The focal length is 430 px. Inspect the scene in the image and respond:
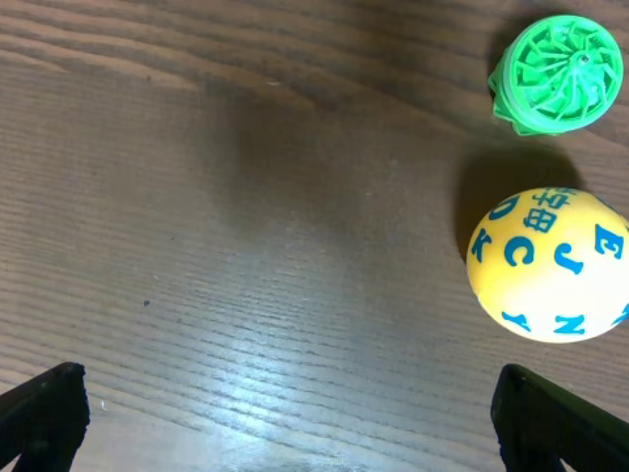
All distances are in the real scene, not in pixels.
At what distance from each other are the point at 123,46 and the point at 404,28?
0.148 meters

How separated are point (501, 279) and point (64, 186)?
0.221 metres

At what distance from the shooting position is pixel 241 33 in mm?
220

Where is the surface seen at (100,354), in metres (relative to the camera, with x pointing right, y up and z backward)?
(-0.118, -0.065, -0.225)

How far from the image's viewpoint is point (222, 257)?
224 millimetres

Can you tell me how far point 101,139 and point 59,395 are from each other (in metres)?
0.175

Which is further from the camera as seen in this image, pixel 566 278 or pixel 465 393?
pixel 465 393

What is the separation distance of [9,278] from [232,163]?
141 millimetres

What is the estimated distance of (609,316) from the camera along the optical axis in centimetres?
16.8

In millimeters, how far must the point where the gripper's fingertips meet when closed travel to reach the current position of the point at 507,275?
117

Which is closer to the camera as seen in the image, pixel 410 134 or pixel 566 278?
pixel 566 278

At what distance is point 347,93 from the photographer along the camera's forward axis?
0.222m

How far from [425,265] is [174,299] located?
13.4 cm

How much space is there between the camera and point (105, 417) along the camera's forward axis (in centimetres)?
22.6

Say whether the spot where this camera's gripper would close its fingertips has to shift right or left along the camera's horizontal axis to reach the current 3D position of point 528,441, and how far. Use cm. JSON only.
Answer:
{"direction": "right", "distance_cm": 5.1}

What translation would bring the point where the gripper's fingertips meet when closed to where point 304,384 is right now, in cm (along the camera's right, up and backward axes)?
(0.2, -4.5, -13.2)

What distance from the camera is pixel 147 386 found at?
22.6 cm

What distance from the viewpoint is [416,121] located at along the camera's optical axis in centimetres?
22.3

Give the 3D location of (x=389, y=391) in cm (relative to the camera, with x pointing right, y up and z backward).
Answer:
(3.9, -8.2, -22.8)

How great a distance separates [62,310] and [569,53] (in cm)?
28.2

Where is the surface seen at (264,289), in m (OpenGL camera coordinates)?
(-0.027, -0.028, -0.225)

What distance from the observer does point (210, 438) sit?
0.227 meters

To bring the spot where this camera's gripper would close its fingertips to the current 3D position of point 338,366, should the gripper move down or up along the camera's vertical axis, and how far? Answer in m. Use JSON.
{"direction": "down", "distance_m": 0.035}

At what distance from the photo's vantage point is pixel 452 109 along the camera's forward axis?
0.223 meters
